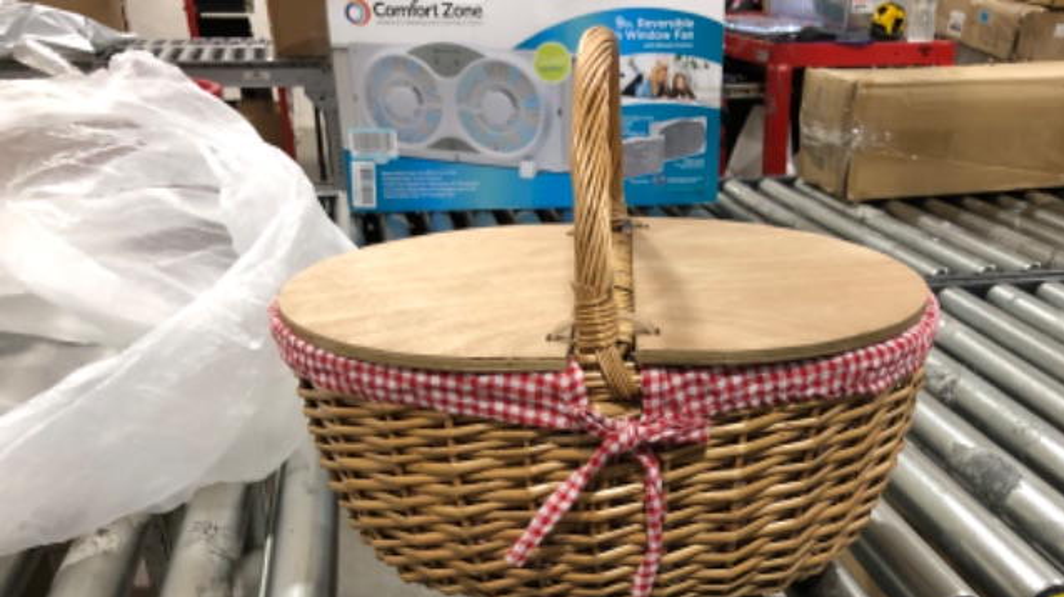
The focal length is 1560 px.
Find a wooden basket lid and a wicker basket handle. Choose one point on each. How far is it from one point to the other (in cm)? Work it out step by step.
Wooden basket lid: pixel (534, 299), depth ≈ 93.0 cm
Wicker basket handle: pixel (601, 217), depth ≈ 84.0 cm
Gap across the image ≈ 5.4 cm
Depth gap = 93.0 - 84.0 = 9.0 cm
Straight-line distance = √(gap across the image² + depth gap²) = √(5.4² + 9.0²) = 10.5 cm
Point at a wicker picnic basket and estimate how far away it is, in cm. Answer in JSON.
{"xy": [607, 434], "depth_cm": 84.7}
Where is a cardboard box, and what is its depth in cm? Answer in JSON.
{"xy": [1028, 124], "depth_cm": 195.9}
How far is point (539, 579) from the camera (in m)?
0.917
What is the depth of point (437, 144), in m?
1.798
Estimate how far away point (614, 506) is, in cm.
87.8
